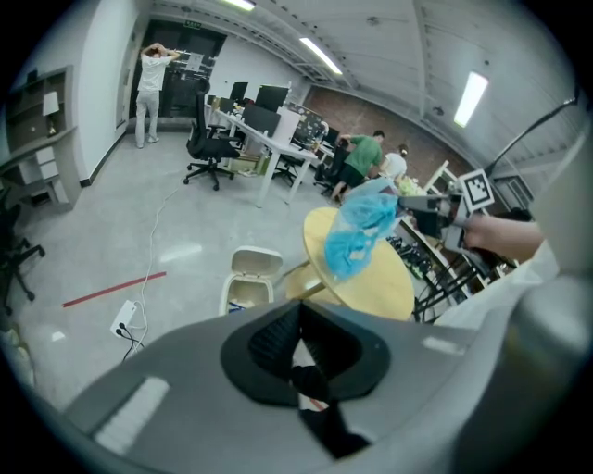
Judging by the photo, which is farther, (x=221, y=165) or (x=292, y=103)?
(x=221, y=165)

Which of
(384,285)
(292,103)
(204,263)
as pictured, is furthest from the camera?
(292,103)

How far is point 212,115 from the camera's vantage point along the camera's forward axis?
206.2 centimetres

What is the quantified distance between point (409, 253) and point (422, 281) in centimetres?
87.1

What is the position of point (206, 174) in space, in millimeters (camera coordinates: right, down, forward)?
(-1216, -758, 1621)

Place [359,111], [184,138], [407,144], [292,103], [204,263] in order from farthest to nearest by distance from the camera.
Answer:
[359,111], [407,144], [184,138], [292,103], [204,263]

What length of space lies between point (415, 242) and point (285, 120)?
3.483 m

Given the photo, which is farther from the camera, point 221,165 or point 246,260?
point 221,165

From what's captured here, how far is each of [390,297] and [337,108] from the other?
4.843 metres

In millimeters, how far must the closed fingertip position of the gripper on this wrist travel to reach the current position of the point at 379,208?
249

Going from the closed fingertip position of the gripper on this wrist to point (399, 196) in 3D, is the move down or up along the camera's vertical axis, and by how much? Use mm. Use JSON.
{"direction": "up", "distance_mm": 127}

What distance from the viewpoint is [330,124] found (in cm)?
352.9

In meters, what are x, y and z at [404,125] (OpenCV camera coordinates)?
(2.574, -2.524, 2.366)

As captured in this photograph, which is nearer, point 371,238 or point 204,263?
point 371,238

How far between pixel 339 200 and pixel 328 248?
2.774 meters

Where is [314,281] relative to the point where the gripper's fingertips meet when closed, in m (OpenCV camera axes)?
(0.110, 0.284, 0.777)

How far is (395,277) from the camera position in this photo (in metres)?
0.516

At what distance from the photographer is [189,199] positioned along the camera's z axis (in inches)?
48.15

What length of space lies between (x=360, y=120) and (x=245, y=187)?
357.8cm

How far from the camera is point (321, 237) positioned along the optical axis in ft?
1.637

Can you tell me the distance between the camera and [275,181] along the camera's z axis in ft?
7.659

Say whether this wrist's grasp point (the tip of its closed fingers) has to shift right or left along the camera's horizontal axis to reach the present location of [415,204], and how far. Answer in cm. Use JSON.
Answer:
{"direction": "right", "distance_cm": 23.2}

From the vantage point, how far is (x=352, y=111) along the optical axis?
3040 millimetres

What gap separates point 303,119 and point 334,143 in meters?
2.721

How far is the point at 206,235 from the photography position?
41.67 inches

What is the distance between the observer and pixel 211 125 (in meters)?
1.346

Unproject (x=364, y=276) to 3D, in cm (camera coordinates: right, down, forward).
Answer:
(23.3, 15.7, 44.1)
